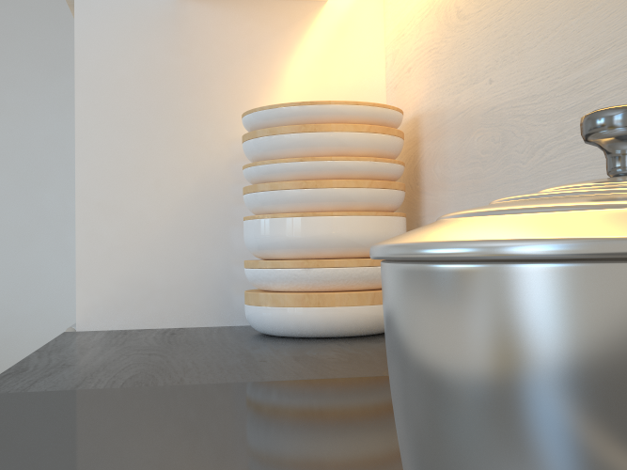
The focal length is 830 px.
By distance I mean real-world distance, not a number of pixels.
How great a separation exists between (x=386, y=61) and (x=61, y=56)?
254cm

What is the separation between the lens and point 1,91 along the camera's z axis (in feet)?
12.0

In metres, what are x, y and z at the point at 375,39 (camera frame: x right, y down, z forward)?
(0.12, -0.37, 1.56)

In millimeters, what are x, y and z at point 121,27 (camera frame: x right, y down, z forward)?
(-345, -374, 1488)

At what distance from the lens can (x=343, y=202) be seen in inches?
49.0

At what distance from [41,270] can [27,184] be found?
383mm

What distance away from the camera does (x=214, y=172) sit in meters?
1.51

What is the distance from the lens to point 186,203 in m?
1.50

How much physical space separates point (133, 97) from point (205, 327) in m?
0.43

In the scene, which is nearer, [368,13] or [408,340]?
[408,340]

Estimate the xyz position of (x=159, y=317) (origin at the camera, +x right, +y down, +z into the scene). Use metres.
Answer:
(-0.27, 0.15, 1.49)

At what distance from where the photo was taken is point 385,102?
1562mm

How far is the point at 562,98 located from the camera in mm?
843

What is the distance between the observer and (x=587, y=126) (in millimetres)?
398

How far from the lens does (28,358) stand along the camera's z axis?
109cm

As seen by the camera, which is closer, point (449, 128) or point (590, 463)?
point (590, 463)

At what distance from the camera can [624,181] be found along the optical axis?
0.36 metres

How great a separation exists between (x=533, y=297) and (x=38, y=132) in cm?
365

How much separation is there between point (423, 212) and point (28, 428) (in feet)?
2.73

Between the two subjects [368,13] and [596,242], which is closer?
[596,242]

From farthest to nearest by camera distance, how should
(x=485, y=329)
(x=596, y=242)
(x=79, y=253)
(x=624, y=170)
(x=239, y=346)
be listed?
(x=79, y=253) → (x=239, y=346) → (x=624, y=170) → (x=485, y=329) → (x=596, y=242)

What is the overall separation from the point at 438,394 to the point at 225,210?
1194 mm

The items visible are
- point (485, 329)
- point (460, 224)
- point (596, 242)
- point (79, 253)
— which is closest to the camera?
point (596, 242)
